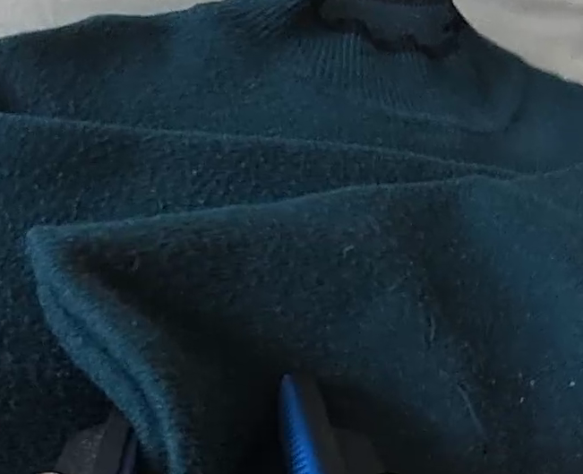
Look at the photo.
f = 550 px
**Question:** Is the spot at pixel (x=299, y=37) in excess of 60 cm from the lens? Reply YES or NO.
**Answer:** NO.

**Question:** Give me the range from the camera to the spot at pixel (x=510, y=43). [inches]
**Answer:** It's 13.7 in away.

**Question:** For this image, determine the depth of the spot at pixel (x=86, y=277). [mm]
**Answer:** Maybe 118 mm.

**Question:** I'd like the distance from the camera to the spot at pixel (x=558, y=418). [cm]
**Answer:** Approximately 14.5 cm.

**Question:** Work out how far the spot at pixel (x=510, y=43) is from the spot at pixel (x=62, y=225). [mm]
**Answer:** roughly 329 mm

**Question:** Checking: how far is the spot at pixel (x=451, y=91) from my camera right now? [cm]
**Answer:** The spot at pixel (x=451, y=91) sits about 26.0 cm away.

